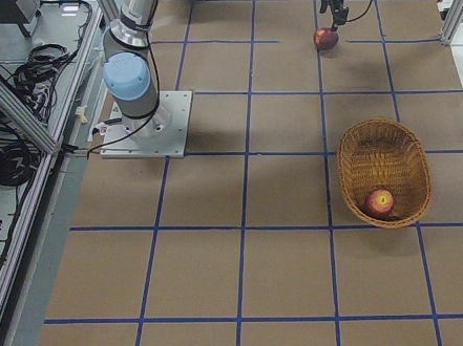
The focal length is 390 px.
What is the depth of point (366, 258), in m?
1.019
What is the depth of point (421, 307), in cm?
95.4
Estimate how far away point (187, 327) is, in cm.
93.7
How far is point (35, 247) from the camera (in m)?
1.869
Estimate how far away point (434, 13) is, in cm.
149.1
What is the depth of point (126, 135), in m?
1.183
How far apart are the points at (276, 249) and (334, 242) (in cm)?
15.6
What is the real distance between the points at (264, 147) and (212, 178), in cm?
18.3
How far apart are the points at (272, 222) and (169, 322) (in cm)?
35.7
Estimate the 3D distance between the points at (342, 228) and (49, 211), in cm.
163.1
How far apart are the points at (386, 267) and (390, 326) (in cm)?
14.3
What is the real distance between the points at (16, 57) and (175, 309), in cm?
213.4
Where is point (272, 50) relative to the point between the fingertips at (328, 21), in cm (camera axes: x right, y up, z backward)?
-19.0, -7.1, -9.0
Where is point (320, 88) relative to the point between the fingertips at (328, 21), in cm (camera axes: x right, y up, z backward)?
-2.5, -22.6, -0.2
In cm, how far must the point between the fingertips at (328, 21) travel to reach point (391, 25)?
29.7
